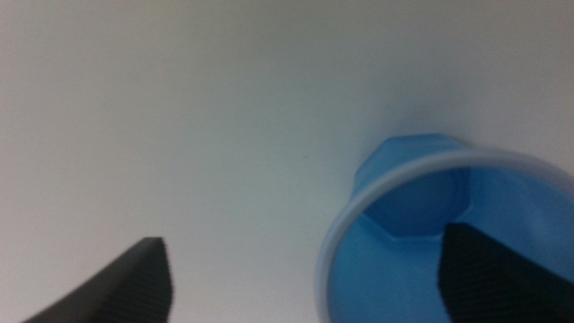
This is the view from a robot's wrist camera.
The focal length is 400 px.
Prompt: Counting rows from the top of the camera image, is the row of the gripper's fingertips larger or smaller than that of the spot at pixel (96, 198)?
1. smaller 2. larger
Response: 2

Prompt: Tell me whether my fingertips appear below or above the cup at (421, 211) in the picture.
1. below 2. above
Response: 1

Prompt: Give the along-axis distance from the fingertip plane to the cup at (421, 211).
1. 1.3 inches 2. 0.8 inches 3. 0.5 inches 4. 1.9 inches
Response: 4

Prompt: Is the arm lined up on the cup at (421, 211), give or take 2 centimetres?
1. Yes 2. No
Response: 2

